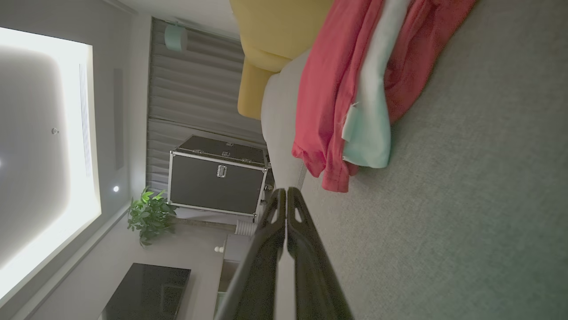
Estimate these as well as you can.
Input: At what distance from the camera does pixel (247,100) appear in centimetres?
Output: 266 cm.
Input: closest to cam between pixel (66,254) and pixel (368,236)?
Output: Pixel (368,236).
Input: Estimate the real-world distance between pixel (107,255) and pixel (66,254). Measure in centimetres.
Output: 41 cm.
